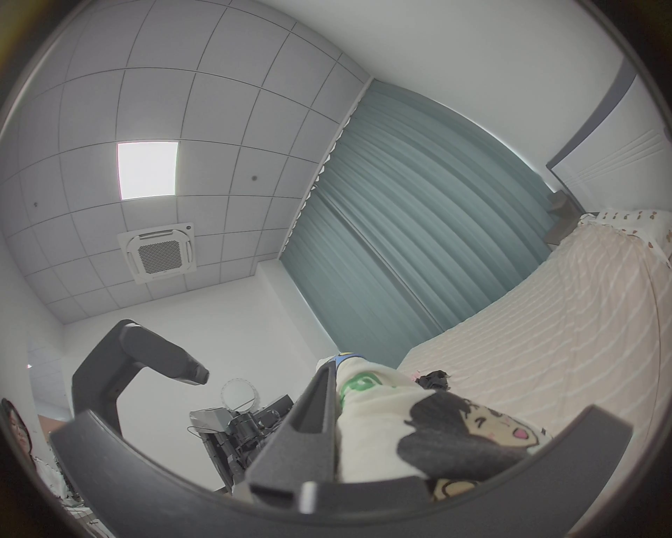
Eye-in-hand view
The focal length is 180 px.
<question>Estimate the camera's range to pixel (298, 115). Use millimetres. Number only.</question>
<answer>1581</answer>
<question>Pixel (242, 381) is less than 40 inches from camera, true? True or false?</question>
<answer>False.</answer>
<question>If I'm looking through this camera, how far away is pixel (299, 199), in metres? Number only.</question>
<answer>2.666</answer>
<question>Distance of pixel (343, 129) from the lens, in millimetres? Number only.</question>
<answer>2001</answer>
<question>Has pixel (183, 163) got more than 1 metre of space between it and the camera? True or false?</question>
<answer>True.</answer>
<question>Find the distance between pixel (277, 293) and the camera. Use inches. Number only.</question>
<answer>119.5</answer>
